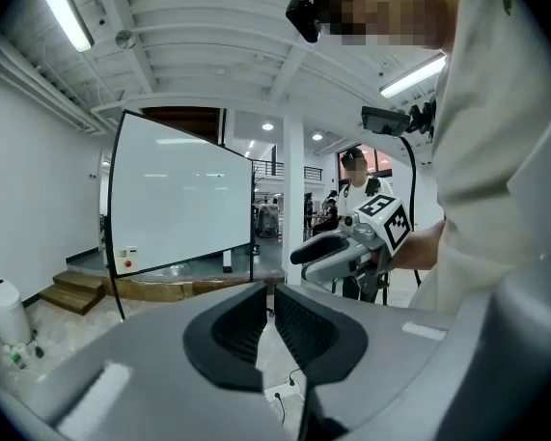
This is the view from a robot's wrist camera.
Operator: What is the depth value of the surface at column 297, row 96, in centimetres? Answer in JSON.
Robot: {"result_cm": 180.3}
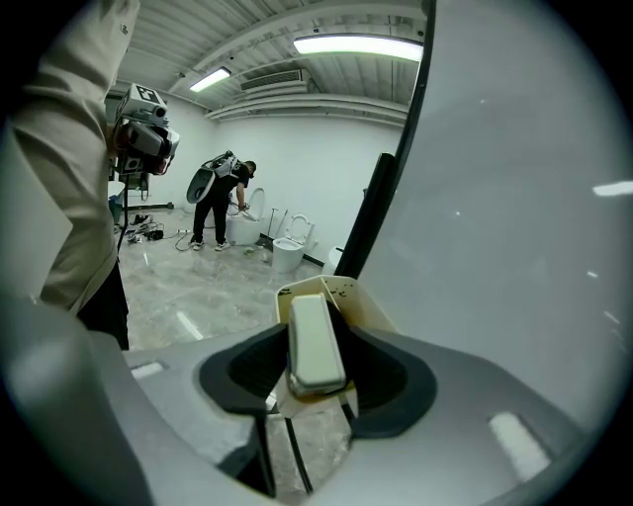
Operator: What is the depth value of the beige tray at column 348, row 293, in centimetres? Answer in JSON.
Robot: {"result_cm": 18.6}
